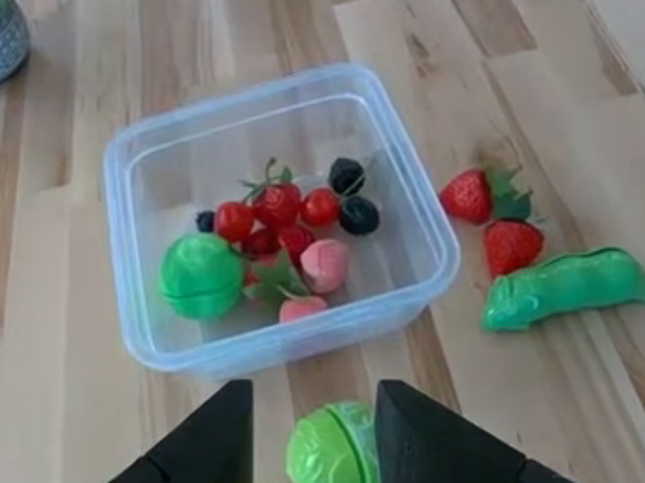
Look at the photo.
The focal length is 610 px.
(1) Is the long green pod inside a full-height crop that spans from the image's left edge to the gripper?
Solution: no
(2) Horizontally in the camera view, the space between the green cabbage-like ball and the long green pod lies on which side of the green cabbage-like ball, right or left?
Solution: right
